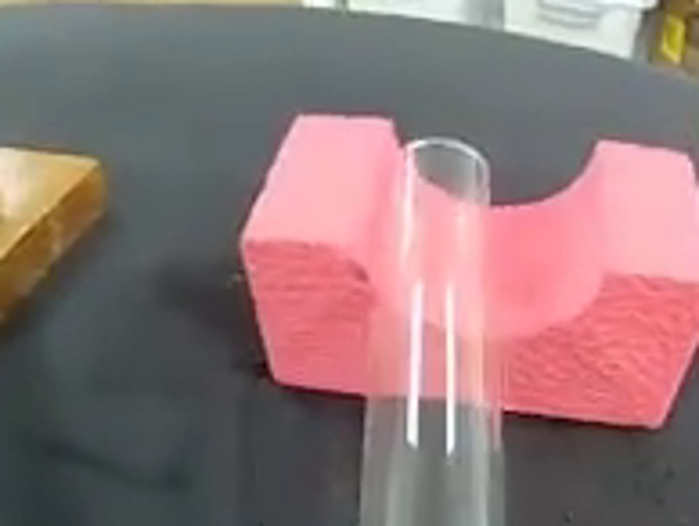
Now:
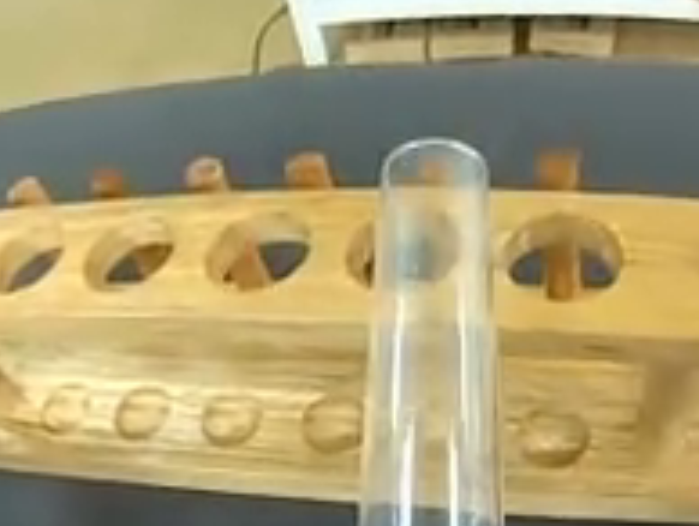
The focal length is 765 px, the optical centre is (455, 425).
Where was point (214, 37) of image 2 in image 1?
hidden
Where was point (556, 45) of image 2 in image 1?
hidden
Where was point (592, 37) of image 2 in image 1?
hidden
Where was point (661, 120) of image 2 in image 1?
[264, 47]
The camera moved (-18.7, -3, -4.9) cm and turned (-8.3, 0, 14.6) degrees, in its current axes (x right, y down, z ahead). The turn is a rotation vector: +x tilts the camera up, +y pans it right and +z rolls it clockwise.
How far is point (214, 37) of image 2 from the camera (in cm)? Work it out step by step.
Same point in image 1: hidden, so can't triangulate
Depth by eye ≈ 167.2 cm
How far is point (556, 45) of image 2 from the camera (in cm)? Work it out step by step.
Same point in image 1: hidden, so can't triangulate
Depth by eye ≈ 143.3 cm
